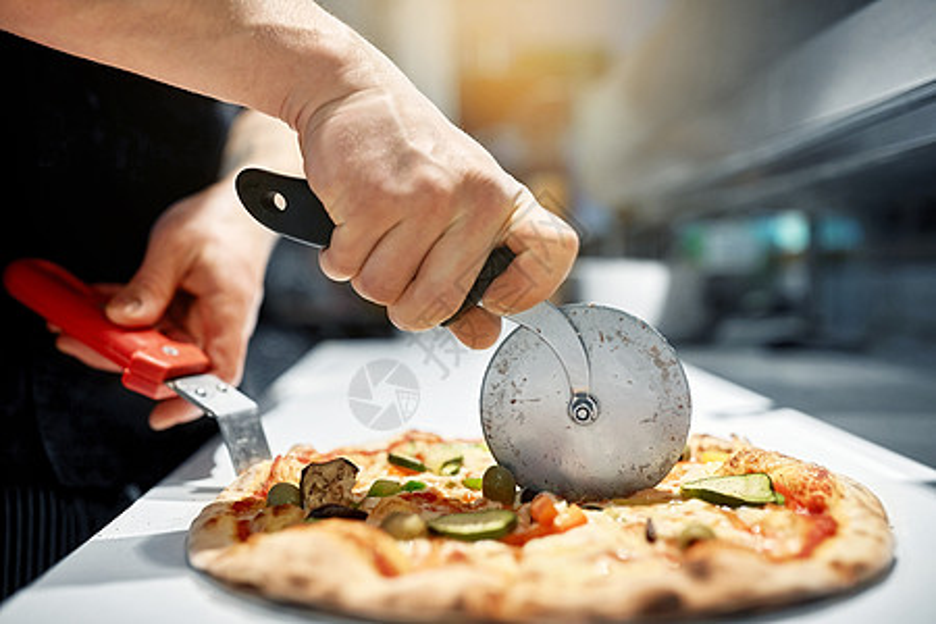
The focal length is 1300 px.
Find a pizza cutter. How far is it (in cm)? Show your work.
Position in the image: (546, 377)
Endpoints: (242, 173), (674, 460)
Apparent size = √((674 − 242)² + (460 − 173)²) = 519 px
Physical size ≈ 23.8 cm
Distance from the camera = focal length × physical size / apparent size = 1300 × 23.8 / 519 = 59.6 cm
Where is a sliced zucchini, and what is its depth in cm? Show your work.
Position in the image: (733, 489)
Endpoints: (681, 489), (781, 498)
Apparent size = √((781 − 681)² + (498 − 489)²) = 100 px
Physical size ≈ 4.5 cm
Distance from the camera = focal length × physical size / apparent size = 1300 × 4.5 / 100 = 58.5 cm
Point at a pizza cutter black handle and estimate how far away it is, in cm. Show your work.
Position in the image: (319, 225)
Endpoints: (236, 186), (489, 283)
Apparent size = √((489 − 236)² + (283 − 186)²) = 271 px
Physical size ≈ 12.3 cm
Distance from the camera = focal length × physical size / apparent size = 1300 × 12.3 / 271 = 59.0 cm
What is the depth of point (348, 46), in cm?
56.6
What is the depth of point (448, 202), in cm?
55.0
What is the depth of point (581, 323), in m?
0.609
